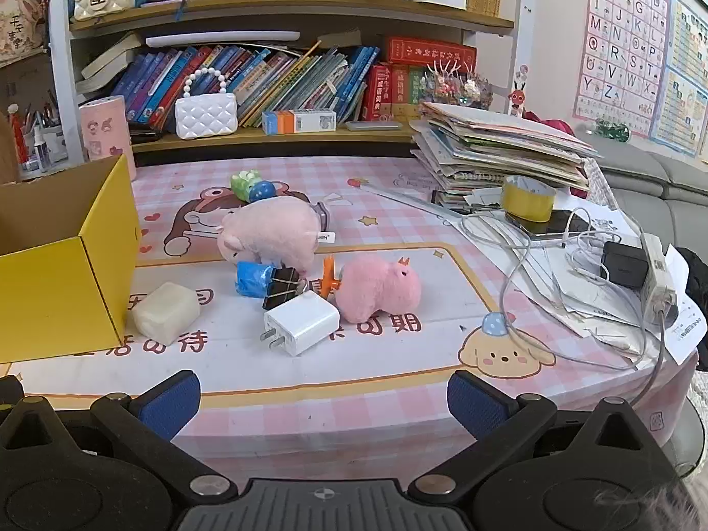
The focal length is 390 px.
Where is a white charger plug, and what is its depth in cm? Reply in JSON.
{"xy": [303, 323], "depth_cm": 32.3}
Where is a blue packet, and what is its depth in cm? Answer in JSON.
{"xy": [254, 278], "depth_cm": 38.0}
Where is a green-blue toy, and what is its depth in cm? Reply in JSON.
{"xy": [247, 182], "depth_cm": 54.4}
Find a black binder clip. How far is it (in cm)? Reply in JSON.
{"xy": [282, 287], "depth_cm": 36.9}
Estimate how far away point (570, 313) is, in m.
0.369
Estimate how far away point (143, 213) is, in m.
0.545
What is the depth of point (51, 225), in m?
0.436
